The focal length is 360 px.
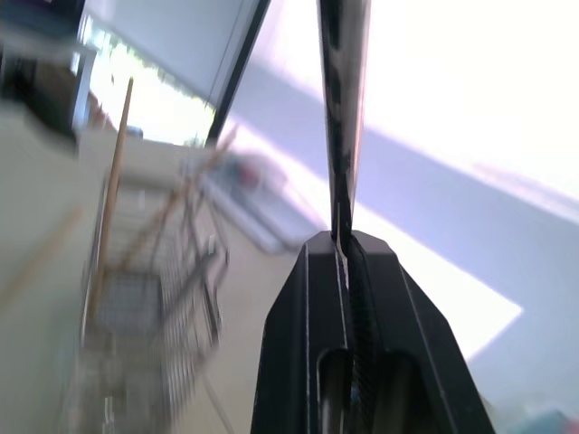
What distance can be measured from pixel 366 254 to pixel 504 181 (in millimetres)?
702

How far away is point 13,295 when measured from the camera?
340 millimetres

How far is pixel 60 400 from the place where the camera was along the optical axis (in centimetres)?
28.2

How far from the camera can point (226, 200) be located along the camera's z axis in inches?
27.84

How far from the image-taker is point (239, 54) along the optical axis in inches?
41.95

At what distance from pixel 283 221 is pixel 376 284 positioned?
26.29 inches

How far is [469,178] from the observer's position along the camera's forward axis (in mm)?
694

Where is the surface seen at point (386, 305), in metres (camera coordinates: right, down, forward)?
(0.019, 0.016, 0.066)

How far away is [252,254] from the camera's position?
0.595 m

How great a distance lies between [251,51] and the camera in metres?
1.033

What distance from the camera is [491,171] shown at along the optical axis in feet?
2.197

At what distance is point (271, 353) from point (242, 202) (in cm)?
67.3

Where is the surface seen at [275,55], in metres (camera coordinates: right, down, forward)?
(-0.025, -0.441, 0.974)
